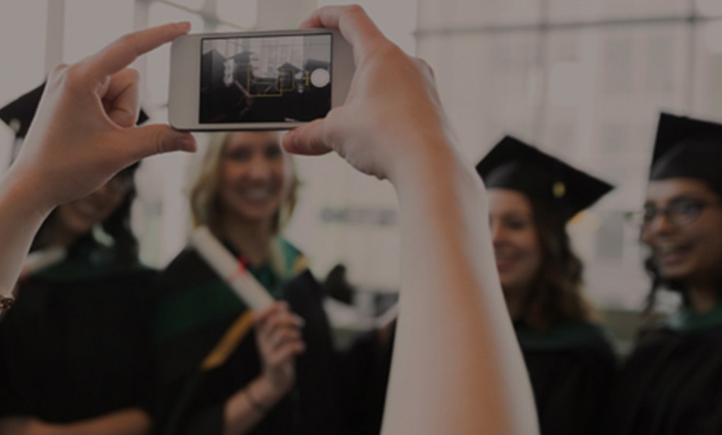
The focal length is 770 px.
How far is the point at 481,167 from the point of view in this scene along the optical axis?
2.74m

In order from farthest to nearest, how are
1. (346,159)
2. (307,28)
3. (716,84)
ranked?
1. (716,84)
2. (307,28)
3. (346,159)

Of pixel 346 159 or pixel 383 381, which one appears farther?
pixel 383 381

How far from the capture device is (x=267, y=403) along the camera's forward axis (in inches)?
98.4

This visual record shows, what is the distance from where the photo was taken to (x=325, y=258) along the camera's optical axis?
18.5ft

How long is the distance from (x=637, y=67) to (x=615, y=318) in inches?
64.8

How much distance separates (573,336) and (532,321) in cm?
14

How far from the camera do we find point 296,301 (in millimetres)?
2800

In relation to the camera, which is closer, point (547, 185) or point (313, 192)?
point (547, 185)

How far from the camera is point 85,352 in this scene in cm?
250

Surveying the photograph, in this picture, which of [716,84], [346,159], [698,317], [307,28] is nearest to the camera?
[346,159]

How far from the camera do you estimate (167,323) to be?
8.74ft

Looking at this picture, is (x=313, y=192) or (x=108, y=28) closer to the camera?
(x=108, y=28)

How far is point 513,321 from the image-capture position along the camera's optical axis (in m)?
2.63

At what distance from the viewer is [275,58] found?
2.66ft

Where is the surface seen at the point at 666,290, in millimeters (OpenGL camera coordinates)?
(1018, -244, -2545)

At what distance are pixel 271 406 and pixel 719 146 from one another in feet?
5.48

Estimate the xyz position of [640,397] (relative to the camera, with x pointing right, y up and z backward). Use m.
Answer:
(0.85, -0.54, -2.31)

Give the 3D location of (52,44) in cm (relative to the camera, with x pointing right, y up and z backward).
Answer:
(-169, 95, -422)

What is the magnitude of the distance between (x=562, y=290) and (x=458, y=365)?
7.70 ft

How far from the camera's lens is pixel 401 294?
427 millimetres

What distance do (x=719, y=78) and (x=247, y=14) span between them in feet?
10.3

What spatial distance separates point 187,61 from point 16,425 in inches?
77.3
